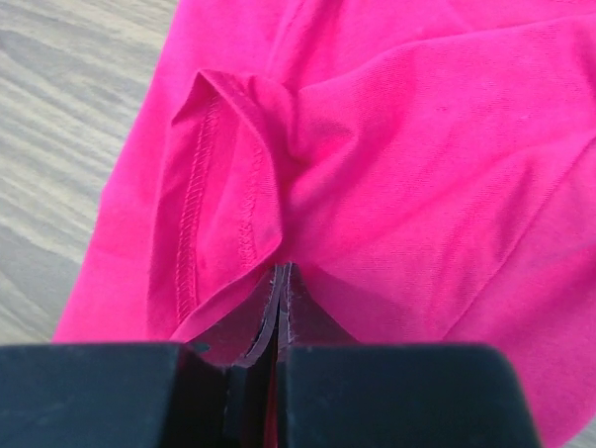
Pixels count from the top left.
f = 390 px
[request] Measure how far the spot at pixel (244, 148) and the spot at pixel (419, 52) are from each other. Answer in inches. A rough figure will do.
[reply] approx. 3 inches
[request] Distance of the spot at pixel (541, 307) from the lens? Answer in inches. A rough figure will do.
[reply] approx. 5 inches
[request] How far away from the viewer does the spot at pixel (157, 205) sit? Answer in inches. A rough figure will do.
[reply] approx. 6 inches
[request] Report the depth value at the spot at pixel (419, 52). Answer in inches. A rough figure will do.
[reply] approx. 6 inches
